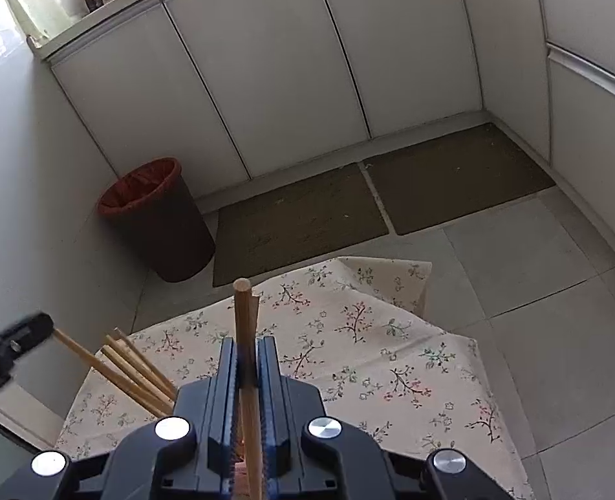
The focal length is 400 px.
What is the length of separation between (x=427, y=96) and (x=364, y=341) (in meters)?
0.92

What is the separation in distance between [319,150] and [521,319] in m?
0.78

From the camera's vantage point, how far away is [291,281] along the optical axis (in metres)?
0.59

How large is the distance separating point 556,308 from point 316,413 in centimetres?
80.5

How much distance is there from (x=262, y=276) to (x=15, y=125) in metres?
0.75

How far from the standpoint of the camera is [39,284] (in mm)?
726

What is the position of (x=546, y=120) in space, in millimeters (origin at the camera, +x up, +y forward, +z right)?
(308, 809, 595)

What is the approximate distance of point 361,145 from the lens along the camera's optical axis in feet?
4.06

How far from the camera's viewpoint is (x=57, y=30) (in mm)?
930

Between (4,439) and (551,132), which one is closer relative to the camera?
(4,439)

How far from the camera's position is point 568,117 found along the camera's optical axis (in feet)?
2.33

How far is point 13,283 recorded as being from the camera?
64.8 centimetres

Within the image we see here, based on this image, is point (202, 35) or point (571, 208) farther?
point (202, 35)

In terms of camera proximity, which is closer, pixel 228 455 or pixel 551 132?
pixel 228 455

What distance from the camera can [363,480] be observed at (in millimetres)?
64

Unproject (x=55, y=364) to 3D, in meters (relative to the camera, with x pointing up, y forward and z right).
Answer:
(-0.249, 0.704, -0.530)

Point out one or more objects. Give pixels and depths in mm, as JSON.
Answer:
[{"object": "floral tablecloth", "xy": [385, 363], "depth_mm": 465}]

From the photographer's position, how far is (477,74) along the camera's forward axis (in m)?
1.08
